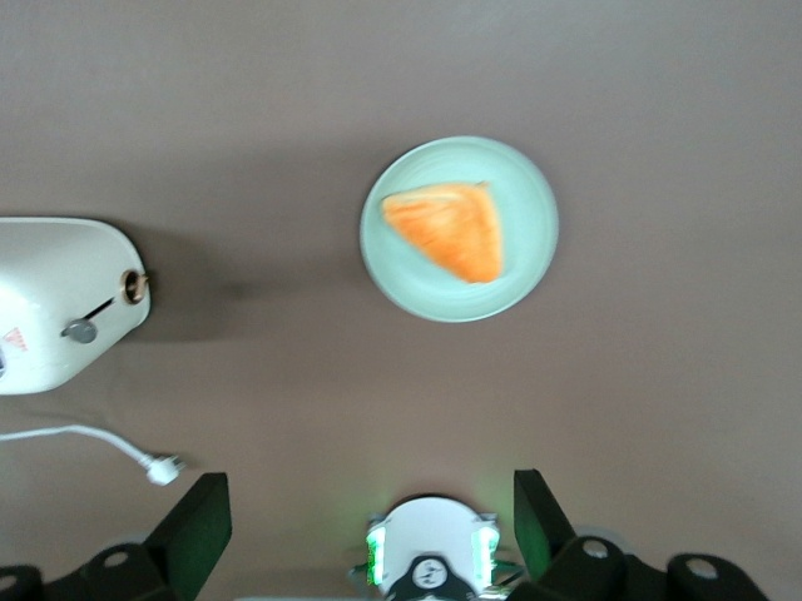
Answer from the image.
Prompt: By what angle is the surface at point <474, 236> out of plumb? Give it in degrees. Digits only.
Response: 66

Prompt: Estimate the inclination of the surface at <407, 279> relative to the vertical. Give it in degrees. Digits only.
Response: 81

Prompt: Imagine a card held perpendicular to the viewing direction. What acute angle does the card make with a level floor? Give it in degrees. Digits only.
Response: 25

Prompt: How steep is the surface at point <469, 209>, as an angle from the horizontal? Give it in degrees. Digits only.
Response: 39

